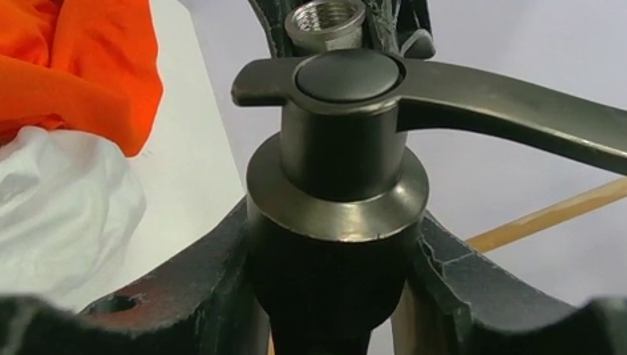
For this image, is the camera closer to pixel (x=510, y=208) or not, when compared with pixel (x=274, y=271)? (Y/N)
N.

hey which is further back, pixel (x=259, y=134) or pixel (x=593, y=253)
pixel (x=259, y=134)

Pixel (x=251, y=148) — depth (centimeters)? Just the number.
88.6

